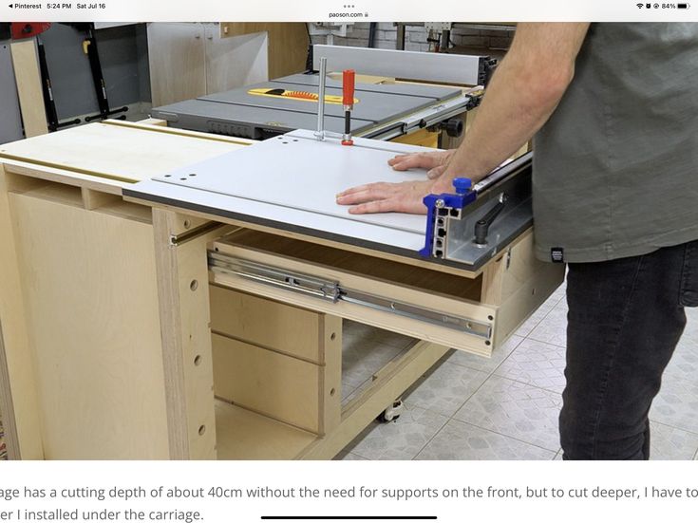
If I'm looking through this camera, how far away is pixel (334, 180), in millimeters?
2039mm

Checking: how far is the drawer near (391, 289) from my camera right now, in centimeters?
187cm

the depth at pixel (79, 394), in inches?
92in

